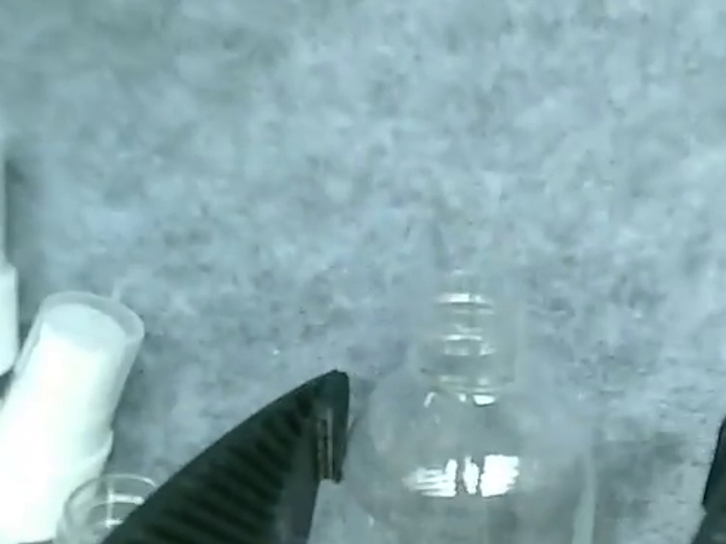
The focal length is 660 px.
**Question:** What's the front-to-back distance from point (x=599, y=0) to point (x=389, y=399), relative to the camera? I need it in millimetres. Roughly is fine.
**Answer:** 25 mm

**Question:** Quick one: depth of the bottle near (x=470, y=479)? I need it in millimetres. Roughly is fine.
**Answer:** 126 mm

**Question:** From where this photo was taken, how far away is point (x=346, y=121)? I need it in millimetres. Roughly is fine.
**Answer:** 112 mm

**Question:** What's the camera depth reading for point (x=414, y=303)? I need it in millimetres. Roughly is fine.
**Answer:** 123 mm

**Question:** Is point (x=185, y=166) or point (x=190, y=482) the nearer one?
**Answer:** point (x=190, y=482)

